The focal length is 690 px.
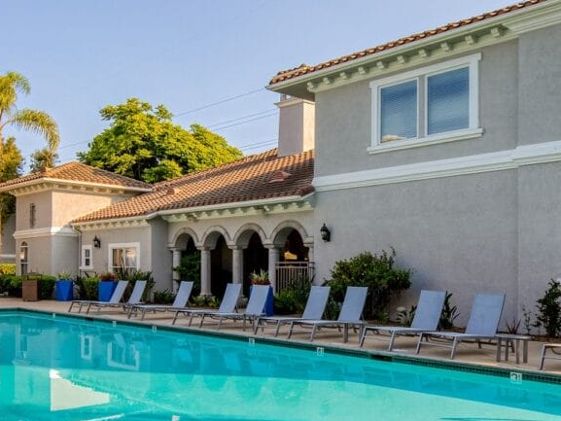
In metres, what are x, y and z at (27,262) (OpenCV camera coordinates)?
(-11.03, 2.31, 29.48)

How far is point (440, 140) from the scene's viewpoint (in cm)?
1544

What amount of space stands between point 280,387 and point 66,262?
20.0 m

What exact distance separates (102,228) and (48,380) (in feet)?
52.7

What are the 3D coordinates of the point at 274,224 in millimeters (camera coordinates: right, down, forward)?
(-187, 452, 19621)

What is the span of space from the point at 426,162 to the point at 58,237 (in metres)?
17.3

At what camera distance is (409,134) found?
53.2 ft

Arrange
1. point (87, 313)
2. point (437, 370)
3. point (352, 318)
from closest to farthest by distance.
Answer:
point (437, 370) → point (352, 318) → point (87, 313)

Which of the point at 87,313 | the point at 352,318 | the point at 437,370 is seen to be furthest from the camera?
the point at 87,313

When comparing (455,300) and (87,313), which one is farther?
(87,313)

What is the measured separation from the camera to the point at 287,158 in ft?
76.4

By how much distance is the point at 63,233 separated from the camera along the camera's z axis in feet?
91.0

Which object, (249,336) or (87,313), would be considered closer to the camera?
(249,336)

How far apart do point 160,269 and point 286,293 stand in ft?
23.6

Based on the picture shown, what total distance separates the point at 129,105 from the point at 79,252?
19.3 metres

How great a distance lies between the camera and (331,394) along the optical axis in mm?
9235

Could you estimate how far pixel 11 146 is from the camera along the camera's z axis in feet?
147

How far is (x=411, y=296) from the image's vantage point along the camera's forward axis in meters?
15.5

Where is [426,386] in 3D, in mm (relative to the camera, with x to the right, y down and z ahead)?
(2093, 2553, 9723)

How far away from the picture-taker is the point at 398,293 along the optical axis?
15.7 metres

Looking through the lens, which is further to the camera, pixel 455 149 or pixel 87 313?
pixel 87 313

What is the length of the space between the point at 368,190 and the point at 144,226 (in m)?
9.83

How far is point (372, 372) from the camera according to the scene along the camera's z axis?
35.7 feet
